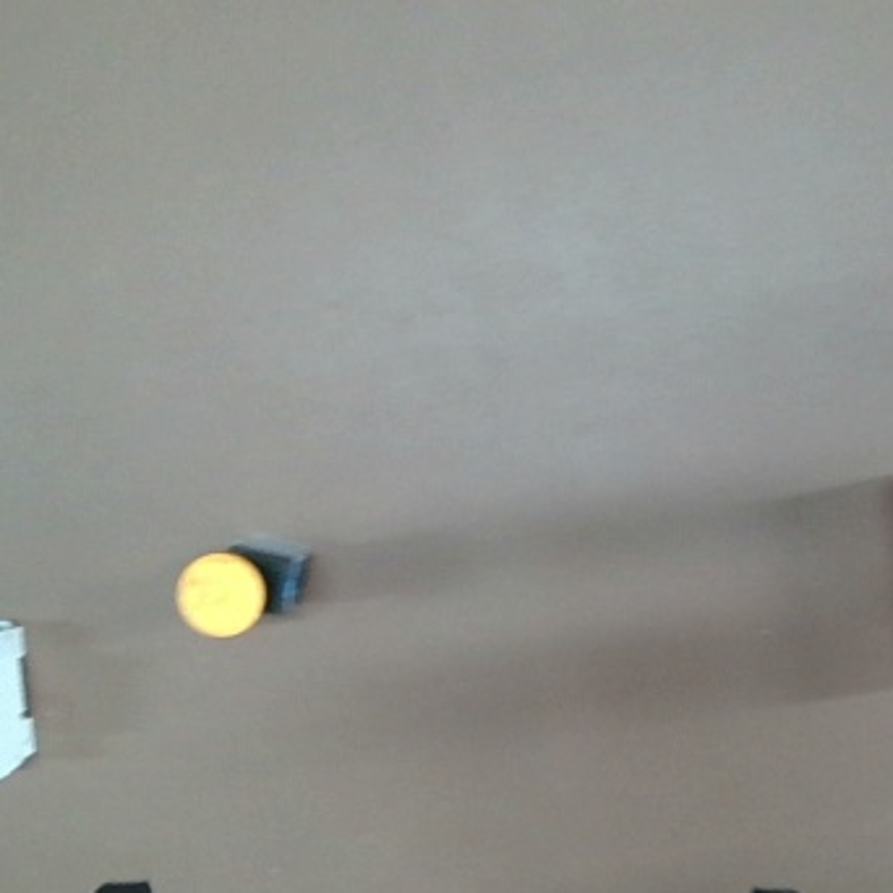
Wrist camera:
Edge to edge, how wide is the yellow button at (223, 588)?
Approximately 1.6 inches.
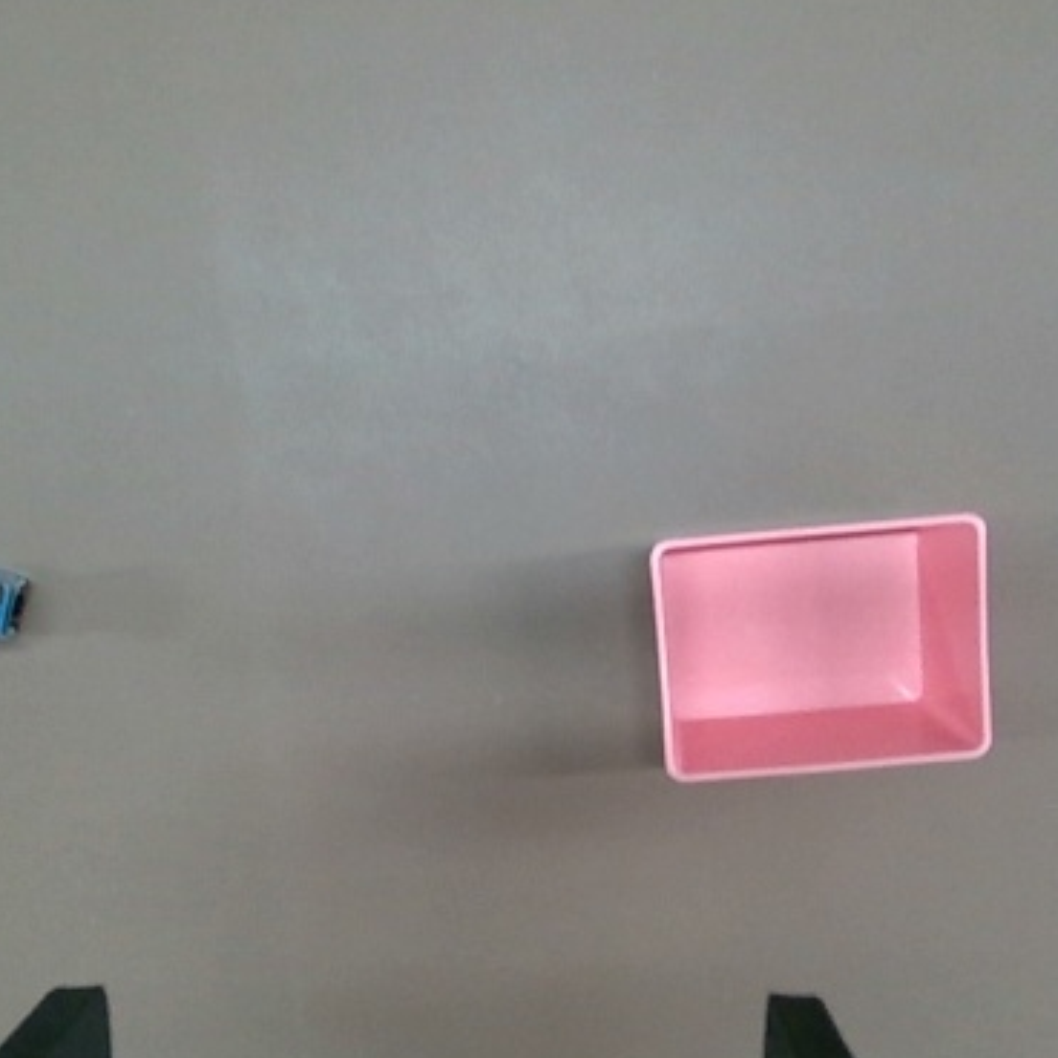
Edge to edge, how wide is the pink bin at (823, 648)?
Approximately 6.0 inches.
